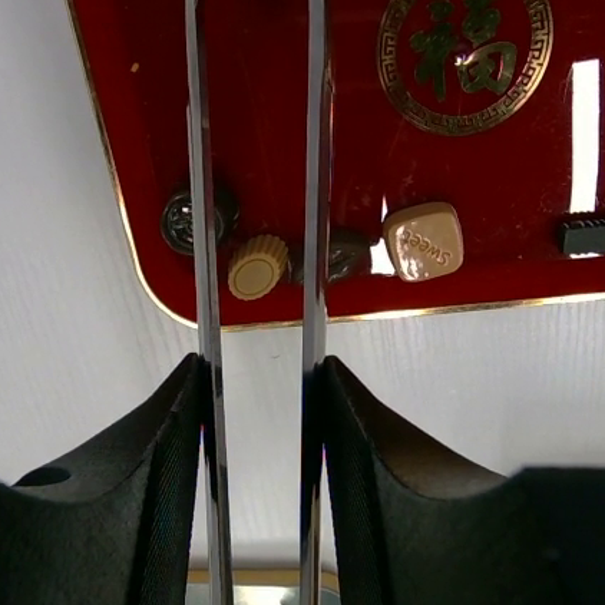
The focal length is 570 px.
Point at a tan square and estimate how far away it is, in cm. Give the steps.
Position in the image: (422, 234)
Edges: (389, 252), (461, 231)
Apparent size = sqrt((461 - 389)^2 + (252 - 231)^2) = 75 px
Physical size: about 2.5 cm
Distance from the camera = focal length * physical size / apparent size = 570 * 2.5 / 75 = 19.0 cm
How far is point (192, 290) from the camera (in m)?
0.216
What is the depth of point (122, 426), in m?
0.097
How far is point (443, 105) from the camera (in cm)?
18.8
